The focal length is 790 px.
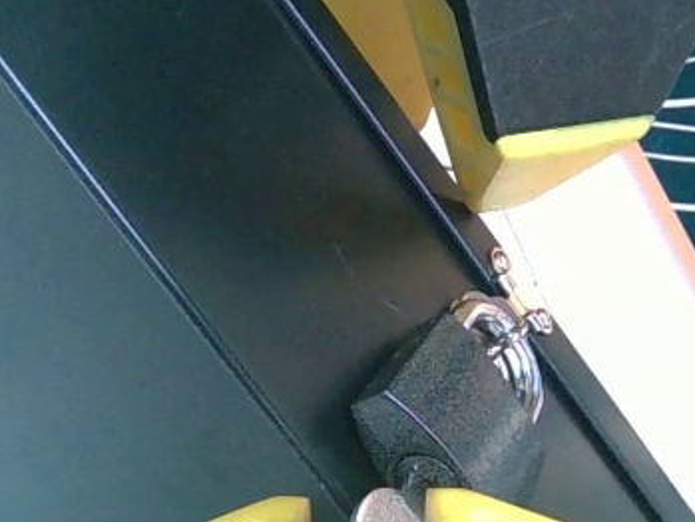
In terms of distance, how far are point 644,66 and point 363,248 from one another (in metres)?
0.060

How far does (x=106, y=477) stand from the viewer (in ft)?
0.451

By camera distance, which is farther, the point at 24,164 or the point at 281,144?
the point at 281,144

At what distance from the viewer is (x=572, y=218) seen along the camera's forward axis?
25.80 inches

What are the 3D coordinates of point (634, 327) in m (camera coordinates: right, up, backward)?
(0.227, -0.053, -0.622)

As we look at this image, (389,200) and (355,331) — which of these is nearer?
(355,331)

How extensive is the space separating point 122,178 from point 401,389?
0.165 feet

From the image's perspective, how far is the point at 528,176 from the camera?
0.498 ft

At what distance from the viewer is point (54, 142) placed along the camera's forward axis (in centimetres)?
10.8

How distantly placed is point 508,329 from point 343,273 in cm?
3.9

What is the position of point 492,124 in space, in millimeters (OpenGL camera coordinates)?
(25, 24, -136)

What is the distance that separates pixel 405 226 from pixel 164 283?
0.057m

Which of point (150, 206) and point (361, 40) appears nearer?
point (150, 206)

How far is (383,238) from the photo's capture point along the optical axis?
147 millimetres

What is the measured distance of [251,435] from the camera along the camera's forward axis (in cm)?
11.5

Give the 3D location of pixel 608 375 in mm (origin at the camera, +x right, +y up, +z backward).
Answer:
(209, -92, -632)

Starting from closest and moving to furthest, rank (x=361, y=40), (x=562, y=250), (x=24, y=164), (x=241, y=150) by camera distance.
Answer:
1. (x=24, y=164)
2. (x=241, y=150)
3. (x=361, y=40)
4. (x=562, y=250)

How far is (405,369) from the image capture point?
11.8 centimetres

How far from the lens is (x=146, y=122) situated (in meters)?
0.121

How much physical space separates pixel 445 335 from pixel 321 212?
0.101 feet

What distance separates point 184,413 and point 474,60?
0.073 meters

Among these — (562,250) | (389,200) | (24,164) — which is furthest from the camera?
(562,250)

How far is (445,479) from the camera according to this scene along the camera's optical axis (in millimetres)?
114
